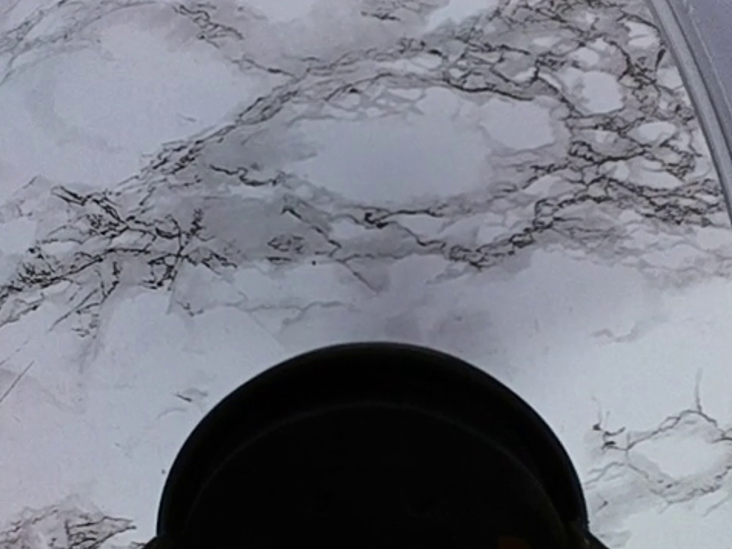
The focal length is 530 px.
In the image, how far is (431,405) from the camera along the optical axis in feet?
0.324

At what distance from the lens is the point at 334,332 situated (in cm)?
20.7

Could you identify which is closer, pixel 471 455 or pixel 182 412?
pixel 471 455

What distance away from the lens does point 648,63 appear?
216 millimetres

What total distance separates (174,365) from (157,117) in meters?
0.109

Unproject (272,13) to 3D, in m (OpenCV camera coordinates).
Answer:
(-0.042, -0.120, 0.221)

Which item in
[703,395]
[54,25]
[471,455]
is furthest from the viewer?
[54,25]

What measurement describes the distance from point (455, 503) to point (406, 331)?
11.7 cm

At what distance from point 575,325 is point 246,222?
14.0 centimetres

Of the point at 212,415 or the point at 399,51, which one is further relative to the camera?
the point at 399,51

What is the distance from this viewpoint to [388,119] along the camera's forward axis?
8.46 inches

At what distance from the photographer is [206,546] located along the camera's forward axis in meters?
0.090

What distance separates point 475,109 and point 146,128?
0.471 ft

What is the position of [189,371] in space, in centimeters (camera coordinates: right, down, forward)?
(-7.2, 3.9, 20.6)

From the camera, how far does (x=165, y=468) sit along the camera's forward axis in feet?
0.664

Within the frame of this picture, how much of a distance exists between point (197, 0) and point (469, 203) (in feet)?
0.526

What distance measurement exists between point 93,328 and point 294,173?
11.0 centimetres

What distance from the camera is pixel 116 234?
0.213 metres

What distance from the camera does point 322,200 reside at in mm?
212

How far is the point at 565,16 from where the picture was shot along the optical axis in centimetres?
21.9

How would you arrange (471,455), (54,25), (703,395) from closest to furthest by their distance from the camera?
(471,455) < (703,395) < (54,25)

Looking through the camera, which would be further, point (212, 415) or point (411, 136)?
point (411, 136)

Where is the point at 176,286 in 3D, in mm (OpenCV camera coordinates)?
(-78, 5, 210)
